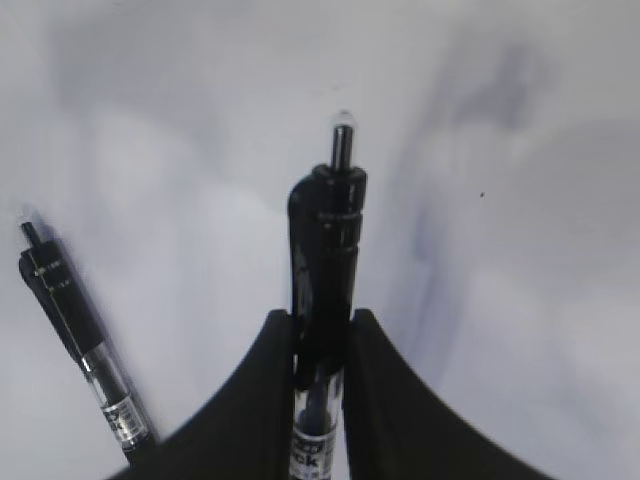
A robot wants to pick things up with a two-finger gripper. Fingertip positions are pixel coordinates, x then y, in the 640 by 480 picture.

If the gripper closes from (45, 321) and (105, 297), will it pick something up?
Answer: Yes

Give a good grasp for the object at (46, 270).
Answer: [[50, 351], [130, 324]]

